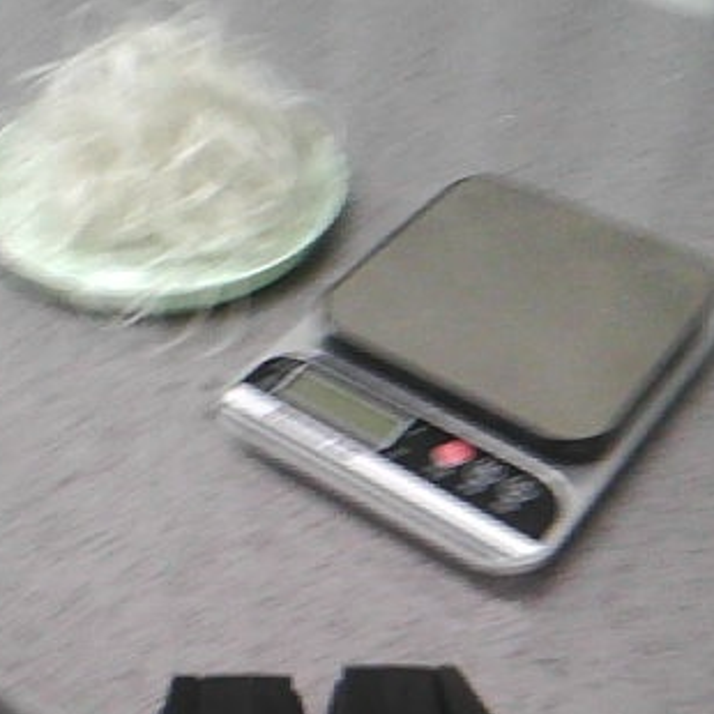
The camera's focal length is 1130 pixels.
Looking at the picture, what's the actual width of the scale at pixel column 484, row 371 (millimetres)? About 142 mm.
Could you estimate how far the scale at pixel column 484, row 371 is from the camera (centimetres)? About 45.0 cm.
